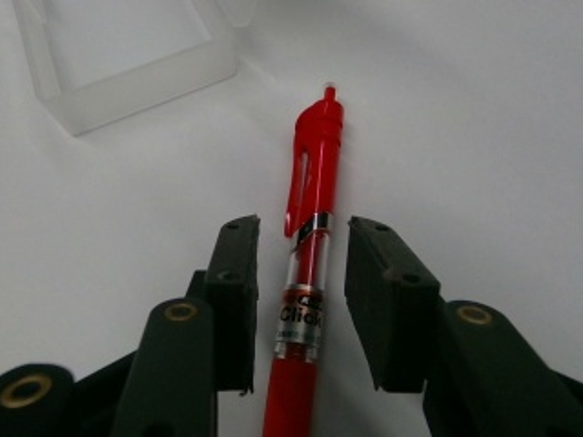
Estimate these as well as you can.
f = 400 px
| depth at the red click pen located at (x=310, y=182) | 127 mm |
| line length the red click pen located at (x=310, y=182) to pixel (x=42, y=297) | 91 mm |
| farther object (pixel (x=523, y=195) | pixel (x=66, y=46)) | pixel (x=66, y=46) |
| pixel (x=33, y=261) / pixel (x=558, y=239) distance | 165 mm |
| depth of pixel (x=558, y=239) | 126 mm |
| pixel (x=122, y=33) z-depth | 170 mm |
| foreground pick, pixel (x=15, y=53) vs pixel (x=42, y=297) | pixel (x=42, y=297) |
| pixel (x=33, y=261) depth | 123 mm |
